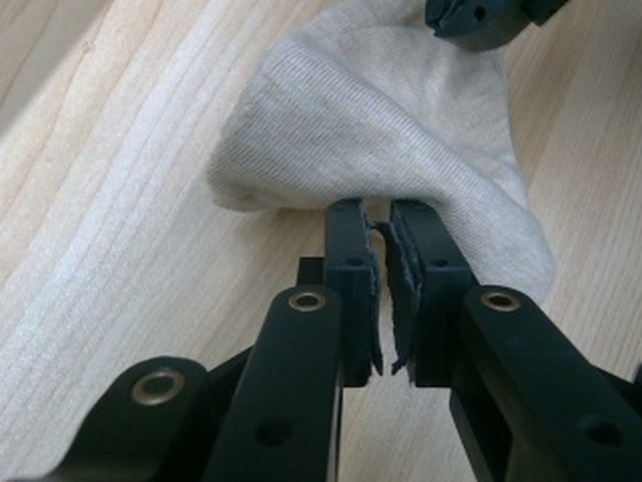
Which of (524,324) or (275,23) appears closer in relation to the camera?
(524,324)

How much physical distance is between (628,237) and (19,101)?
20.5 centimetres

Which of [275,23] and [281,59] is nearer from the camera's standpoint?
[281,59]

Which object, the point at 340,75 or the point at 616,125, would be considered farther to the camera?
the point at 616,125

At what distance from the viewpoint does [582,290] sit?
0.453 ft

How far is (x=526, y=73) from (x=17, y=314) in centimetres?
18.4

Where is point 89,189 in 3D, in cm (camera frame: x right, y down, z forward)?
(-7.0, -1.6, 13.5)

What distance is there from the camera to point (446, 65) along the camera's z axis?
0.367 feet

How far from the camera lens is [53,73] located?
0.472 feet

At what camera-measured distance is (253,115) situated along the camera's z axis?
8.4 cm

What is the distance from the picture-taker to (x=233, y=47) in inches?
5.95

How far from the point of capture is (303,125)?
0.09m

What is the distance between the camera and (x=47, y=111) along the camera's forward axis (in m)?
0.14

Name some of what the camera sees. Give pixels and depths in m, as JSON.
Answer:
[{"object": "small beige knit cloth", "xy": [392, 111], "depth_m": 0.086}]

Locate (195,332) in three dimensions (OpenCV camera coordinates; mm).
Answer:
(-36, 26, 127)

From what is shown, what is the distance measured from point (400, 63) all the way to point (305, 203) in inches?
1.71

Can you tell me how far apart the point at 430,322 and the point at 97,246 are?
0.335ft

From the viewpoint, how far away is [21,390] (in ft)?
0.40
